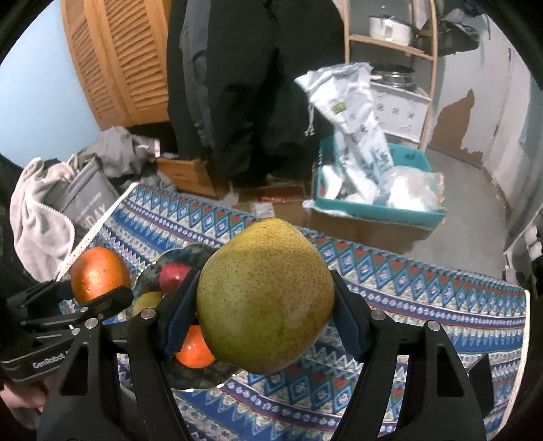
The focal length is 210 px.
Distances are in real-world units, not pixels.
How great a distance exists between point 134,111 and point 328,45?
2.637 ft

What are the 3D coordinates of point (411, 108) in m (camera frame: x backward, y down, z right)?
(-0.454, -0.340, 0.456)

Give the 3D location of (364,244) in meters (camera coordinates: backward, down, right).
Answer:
(-0.523, 0.068, 0.279)

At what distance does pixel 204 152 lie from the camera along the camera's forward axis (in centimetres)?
64.9

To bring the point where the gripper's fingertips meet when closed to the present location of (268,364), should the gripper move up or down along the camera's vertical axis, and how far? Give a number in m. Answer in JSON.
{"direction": "down", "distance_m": 0.023}

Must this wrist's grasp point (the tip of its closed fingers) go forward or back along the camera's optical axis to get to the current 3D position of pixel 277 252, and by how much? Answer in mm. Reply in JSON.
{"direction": "back", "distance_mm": 42}

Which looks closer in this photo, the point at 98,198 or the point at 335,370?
the point at 335,370

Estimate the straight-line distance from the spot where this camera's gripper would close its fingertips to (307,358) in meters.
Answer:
0.191

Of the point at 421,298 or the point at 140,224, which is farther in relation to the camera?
the point at 140,224

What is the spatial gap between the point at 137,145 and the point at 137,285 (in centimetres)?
77.6

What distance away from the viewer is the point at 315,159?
1.925ft

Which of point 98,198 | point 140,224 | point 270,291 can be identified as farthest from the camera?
point 98,198

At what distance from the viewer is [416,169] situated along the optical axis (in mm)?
379

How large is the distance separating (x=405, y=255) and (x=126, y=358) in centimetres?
93.3

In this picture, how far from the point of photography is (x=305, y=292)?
0.255 feet

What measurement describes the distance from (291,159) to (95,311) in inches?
24.86

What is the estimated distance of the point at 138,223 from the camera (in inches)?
18.09

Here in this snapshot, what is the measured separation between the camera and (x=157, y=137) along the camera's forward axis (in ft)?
3.059

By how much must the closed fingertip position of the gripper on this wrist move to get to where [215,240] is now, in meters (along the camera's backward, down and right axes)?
(-0.272, 0.005, -0.093)

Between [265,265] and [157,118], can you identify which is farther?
[157,118]

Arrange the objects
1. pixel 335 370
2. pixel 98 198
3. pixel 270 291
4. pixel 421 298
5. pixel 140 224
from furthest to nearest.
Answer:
pixel 98 198 → pixel 140 224 → pixel 421 298 → pixel 335 370 → pixel 270 291

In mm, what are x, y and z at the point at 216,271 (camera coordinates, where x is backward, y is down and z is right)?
(-88, 23, -20)

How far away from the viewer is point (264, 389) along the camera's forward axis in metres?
0.205

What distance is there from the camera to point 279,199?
765 mm

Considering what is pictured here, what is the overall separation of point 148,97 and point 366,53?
2.983ft

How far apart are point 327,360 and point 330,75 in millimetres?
530

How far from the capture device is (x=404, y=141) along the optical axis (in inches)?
21.46
